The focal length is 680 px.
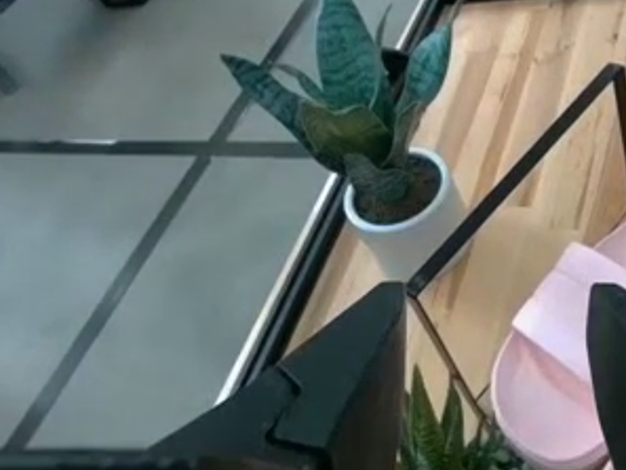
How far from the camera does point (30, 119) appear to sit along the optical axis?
3.278 meters

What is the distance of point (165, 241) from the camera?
7.625ft

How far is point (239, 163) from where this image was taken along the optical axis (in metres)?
2.424

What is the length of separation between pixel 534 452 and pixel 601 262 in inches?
4.78

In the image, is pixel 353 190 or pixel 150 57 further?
pixel 150 57

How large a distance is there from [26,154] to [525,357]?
9.756ft

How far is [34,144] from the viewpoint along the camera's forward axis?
3106 millimetres

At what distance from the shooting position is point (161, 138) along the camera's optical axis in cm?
273.8

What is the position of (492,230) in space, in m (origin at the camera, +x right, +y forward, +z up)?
(0.162, 0.604, 0.004)

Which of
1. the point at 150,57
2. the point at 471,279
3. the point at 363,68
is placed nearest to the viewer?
the point at 363,68

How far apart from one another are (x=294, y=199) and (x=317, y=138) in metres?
1.708

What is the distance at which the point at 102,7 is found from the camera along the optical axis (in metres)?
3.773

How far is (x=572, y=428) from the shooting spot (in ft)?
1.290

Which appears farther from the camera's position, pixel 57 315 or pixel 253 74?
pixel 57 315

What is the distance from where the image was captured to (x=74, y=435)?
197.5cm

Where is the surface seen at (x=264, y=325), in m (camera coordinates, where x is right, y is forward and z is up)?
(-0.040, 0.632, -0.080)

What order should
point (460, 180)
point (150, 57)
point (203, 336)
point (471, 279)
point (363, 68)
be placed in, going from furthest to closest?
1. point (150, 57)
2. point (203, 336)
3. point (460, 180)
4. point (471, 279)
5. point (363, 68)

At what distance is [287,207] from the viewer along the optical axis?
217.1cm

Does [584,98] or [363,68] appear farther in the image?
[363,68]

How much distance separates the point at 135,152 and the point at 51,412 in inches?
41.39

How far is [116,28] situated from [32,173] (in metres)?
0.987

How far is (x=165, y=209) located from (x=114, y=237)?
0.623 feet

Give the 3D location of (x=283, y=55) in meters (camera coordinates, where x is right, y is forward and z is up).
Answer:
(-0.110, 2.765, 0.716)
